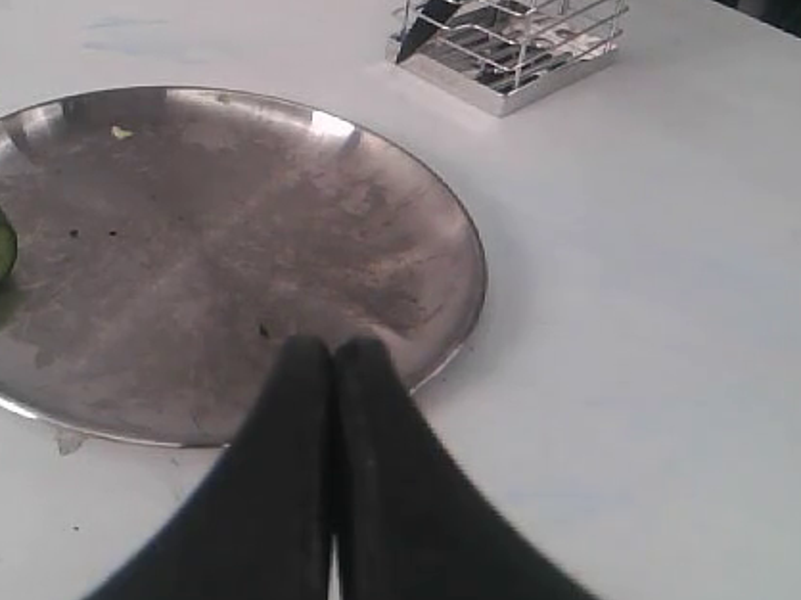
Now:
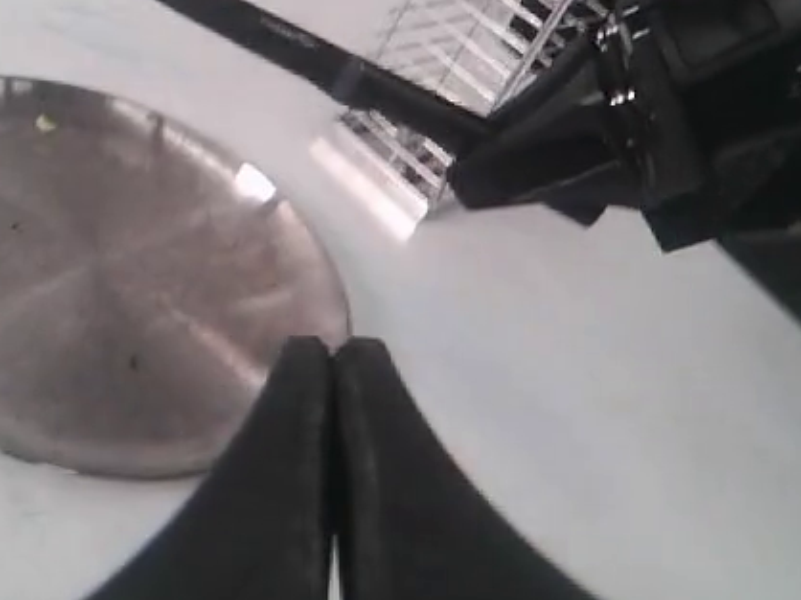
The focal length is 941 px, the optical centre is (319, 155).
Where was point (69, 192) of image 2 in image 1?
[152, 189]
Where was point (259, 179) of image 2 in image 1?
[333, 120]
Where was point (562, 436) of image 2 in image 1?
[739, 281]
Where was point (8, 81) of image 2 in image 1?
[64, 103]
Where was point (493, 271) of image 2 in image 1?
[611, 142]
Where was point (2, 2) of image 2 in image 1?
[39, 37]
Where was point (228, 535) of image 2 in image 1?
on the gripper
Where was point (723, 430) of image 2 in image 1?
out of view
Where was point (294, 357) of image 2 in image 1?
on the gripper
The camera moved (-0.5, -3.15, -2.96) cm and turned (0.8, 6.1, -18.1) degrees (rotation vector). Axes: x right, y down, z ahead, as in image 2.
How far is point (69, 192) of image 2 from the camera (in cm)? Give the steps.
In image 1: (152, 189)
Lens distortion: small
With the camera's turn undone = (152, 189) rotated by (-0.8, -6.1, 18.1) degrees = (43, 132)
Parallax in y = 132 - 192 = -60 px
Pixels from centre = 132 - 155 = -23 px
Depth = (focal length * move down - pixels from centre * move ahead) / parallax = (941 * (-3.15) - (-23) * (-2.96)) / (-60) = (-2964.15 - 68.08) / (-60) = -3032.23 / (-60) = 50.5 cm
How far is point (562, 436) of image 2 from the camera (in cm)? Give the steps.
In image 1: (739, 281)
Lens distortion: small
With the camera's turn undone = (739, 281) rotated by (-0.8, -6.1, 18.1) degrees = (568, 394)
Parallax in y = 394 - 436 = -42 px
Pixels from centre = 394 - 155 = 239 px
Depth = (focal length * move down - pixels from centre * move ahead) / parallax = (941 * (-3.15) - 239 * (-2.96)) / (-42) = (-2964.15 - (-707.44)) / (-42) = -2256.71 / (-42) = 53.7 cm
